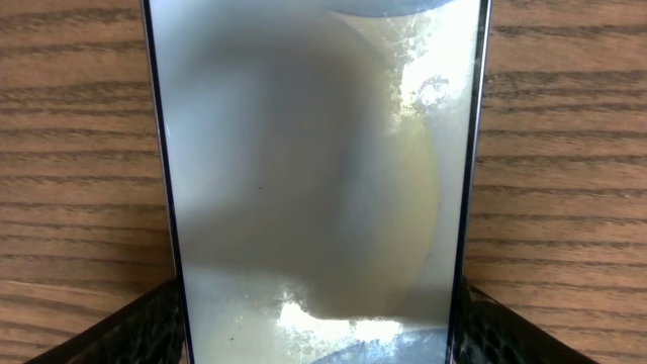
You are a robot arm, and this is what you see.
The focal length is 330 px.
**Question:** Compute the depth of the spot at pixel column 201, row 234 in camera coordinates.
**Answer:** roughly 8.4 centimetres

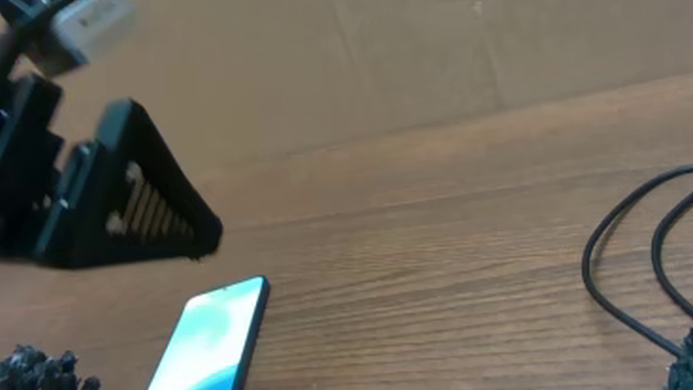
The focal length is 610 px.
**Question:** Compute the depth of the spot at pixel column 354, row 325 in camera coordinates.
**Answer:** roughly 42.5 centimetres

